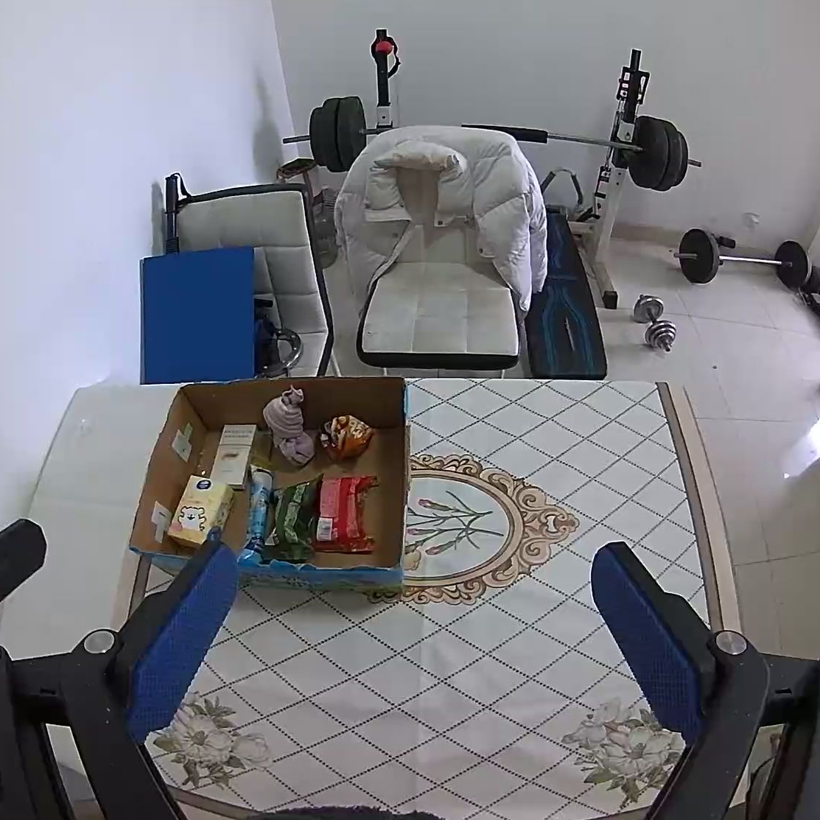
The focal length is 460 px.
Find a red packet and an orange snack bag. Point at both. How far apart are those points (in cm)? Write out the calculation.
Red packet: pixel (344, 513), depth ≈ 54.8 cm
Orange snack bag: pixel (346, 435), depth ≈ 59.7 cm
Gap in the image plane ≈ 9.4 cm
Depth gap = 59.7 − 54.8 = 4.9 cm
Total distance = √(gap in the image plane² + depth gap²) = √(9.4² + 4.9²) = 10.6 cm
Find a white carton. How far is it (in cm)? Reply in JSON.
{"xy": [234, 449], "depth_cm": 63.1}
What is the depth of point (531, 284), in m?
1.408
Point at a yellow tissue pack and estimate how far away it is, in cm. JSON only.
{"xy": [200, 513], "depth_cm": 53.9}
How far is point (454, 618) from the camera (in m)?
0.507
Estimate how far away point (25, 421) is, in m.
0.612
